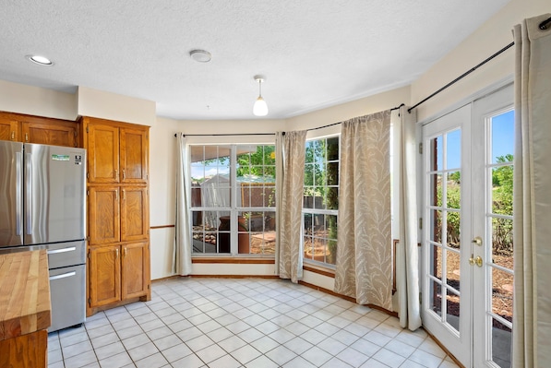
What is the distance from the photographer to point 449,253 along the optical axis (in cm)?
232

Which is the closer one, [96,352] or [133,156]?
[96,352]

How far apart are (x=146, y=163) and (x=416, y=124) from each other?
10.5 feet

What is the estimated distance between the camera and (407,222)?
2596mm

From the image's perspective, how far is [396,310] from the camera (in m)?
2.95

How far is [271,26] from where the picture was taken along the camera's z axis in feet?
6.13

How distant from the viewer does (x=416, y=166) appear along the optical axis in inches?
106

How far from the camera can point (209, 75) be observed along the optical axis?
2.68 metres

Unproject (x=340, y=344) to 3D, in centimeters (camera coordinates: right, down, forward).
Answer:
(60, 148, 244)

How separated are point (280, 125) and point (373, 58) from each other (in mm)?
2149

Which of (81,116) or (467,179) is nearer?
(467,179)

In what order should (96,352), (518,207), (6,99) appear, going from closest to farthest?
(518,207)
(96,352)
(6,99)

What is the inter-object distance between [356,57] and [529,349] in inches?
87.2

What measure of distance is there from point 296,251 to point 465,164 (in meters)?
2.48

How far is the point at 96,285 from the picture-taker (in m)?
3.07

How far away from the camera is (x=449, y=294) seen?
2.32 metres

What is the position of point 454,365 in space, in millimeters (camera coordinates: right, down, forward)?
(1436, 1458, 2110)

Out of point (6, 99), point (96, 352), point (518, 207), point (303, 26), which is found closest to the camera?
point (518, 207)

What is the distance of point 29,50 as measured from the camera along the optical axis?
223 cm

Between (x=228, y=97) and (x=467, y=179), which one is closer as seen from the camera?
(x=467, y=179)

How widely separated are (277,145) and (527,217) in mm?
3262

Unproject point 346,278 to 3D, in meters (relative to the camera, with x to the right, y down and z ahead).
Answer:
(0.90, 1.20, 3.36)

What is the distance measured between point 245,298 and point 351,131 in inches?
100
